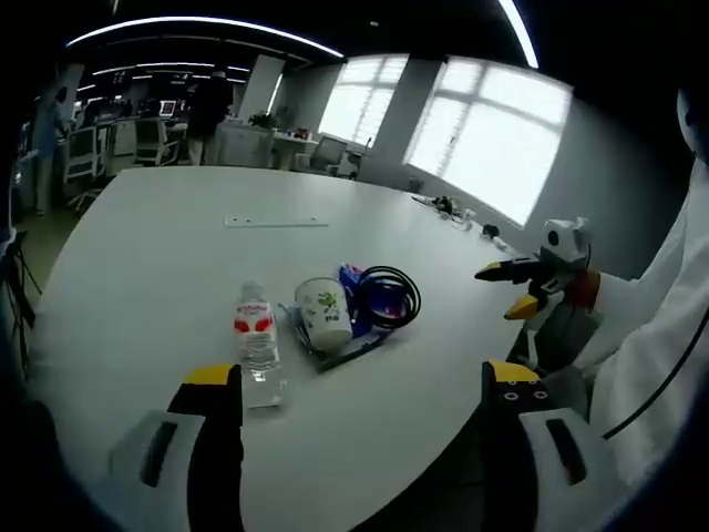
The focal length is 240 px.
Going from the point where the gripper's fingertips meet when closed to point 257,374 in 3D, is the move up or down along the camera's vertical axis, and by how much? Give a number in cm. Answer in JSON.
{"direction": "down", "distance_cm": 6.1}

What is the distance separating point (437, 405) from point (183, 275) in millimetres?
439

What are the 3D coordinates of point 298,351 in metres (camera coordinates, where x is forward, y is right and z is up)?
(0.283, -0.083, -0.116)

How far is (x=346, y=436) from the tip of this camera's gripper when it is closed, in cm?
16.0

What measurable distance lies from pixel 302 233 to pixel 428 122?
9.264ft

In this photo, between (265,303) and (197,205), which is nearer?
(265,303)

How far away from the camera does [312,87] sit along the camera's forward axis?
422.7cm

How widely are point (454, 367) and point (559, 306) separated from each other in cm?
87.2

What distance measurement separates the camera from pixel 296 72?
15.152 feet

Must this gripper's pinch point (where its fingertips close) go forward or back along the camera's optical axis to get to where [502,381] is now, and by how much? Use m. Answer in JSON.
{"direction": "back", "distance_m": 0.048}

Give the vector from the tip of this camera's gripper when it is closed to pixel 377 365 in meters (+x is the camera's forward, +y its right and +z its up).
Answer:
(0.184, 0.025, -0.094)

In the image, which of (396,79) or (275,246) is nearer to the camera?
(275,246)

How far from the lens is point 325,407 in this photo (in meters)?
0.228

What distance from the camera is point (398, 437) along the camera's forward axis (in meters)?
0.216

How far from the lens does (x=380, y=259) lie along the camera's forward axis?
59.0 cm

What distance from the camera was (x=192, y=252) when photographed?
13.95 inches

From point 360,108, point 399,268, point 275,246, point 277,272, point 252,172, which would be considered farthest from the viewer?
point 360,108

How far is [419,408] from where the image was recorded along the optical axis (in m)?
0.260

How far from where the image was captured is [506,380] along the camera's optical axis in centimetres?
7.7

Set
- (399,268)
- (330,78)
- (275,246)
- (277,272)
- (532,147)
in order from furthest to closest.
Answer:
(330,78) → (532,147) → (399,268) → (275,246) → (277,272)

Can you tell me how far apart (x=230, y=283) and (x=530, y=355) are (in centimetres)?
99.8

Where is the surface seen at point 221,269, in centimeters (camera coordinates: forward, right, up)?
(35.2, -24.4, -1.2)

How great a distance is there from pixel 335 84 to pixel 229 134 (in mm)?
3724

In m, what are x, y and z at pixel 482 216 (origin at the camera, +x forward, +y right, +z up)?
(2.193, 1.273, 0.490)

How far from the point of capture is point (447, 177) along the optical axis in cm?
249.2

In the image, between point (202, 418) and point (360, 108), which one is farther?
point (360, 108)

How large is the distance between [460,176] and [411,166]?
0.696 m
